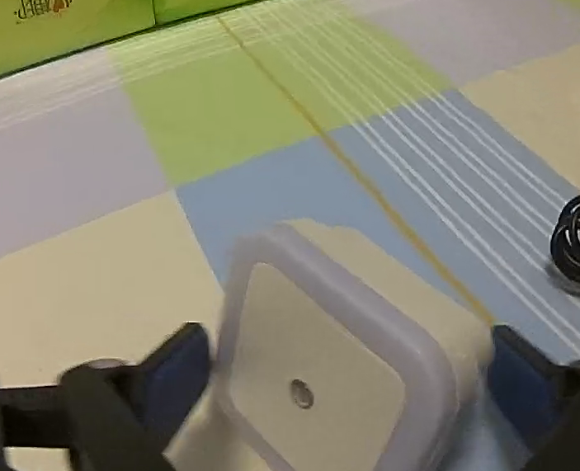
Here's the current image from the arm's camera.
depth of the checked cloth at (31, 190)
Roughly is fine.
Its depth is about 25 cm.

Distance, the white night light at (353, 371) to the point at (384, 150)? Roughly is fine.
15 cm or so.

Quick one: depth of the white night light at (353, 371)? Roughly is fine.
That's 12 cm.

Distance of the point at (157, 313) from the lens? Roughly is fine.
The point at (157, 313) sits about 20 cm away.

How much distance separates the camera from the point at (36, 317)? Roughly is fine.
Approximately 20 cm.

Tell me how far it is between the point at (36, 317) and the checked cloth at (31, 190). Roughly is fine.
roughly 7 cm

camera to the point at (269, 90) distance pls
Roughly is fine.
Somewhere near 29 cm.

